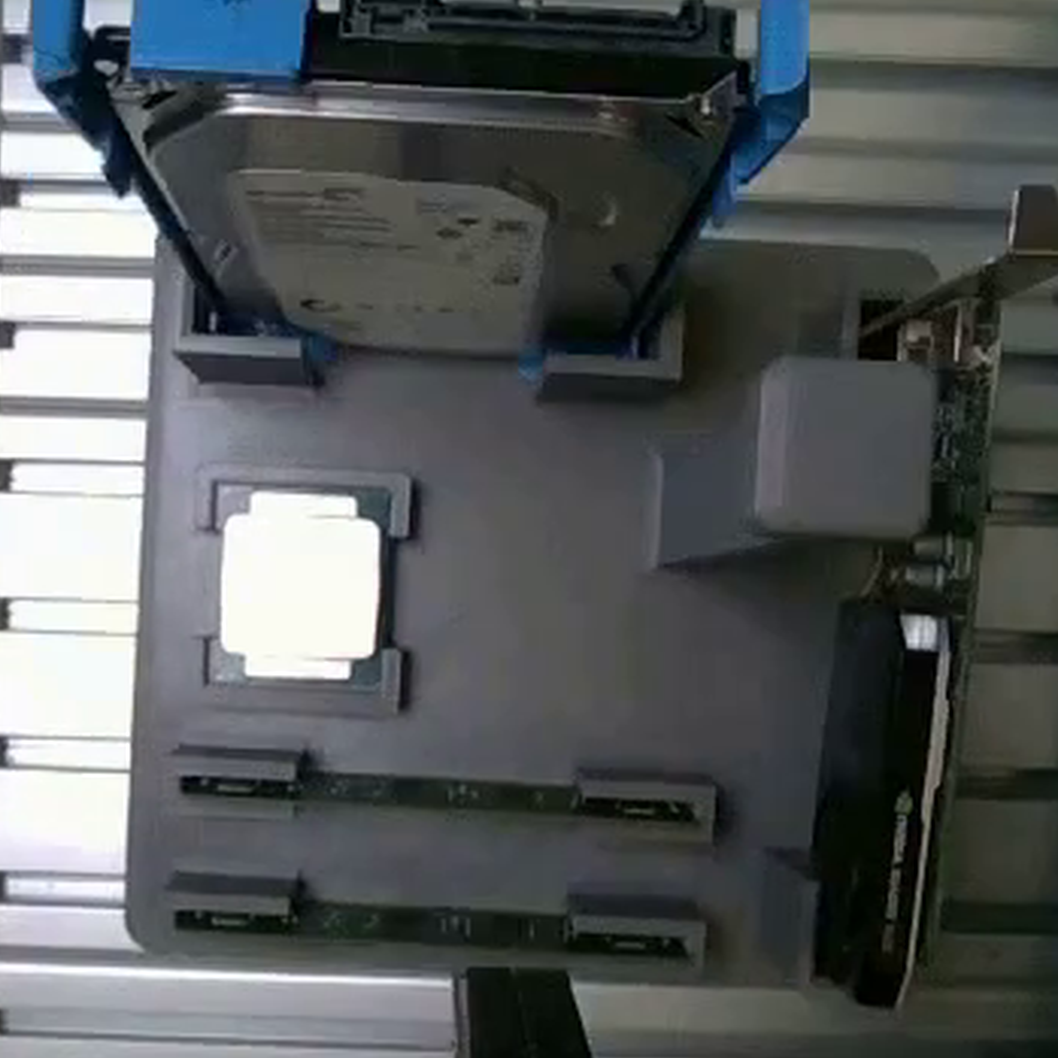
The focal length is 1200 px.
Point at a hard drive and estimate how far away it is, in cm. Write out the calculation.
Position in the image: (410, 168)
Opposite edges: (87, 134), (747, 178)
Apparent size = sqrt((747 - 87)**2 + (178 - 134)**2) = 661 px
Actual size ~ 11.1 cm
Depth = focal length * actual size / apparent size = 1200 * 11.1 / 661 = 20.2 cm
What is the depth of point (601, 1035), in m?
0.342
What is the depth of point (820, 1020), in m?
0.344
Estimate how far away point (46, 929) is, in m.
0.346
